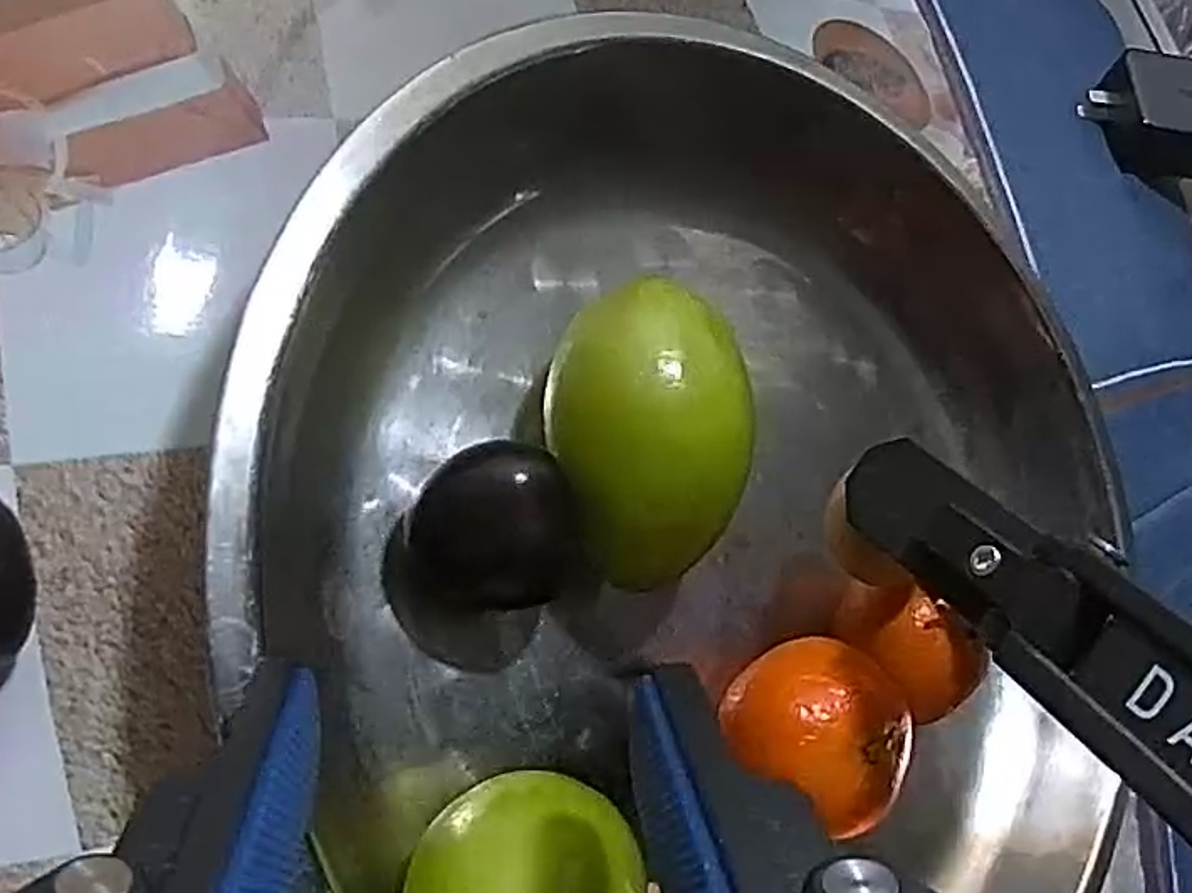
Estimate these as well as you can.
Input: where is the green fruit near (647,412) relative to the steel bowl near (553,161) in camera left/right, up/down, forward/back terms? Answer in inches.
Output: 0.5 inches right, 2.0 inches down and 1.3 inches back
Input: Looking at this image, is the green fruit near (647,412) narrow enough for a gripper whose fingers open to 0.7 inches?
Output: no
